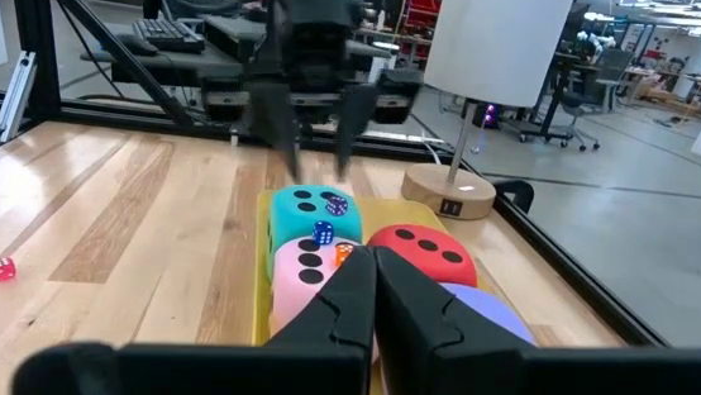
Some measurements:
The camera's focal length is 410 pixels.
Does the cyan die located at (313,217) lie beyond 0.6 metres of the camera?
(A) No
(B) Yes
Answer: A
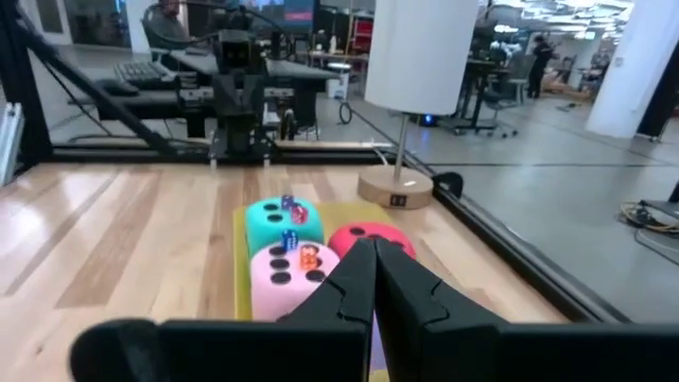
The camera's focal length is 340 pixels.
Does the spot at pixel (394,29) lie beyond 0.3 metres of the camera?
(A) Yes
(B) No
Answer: A
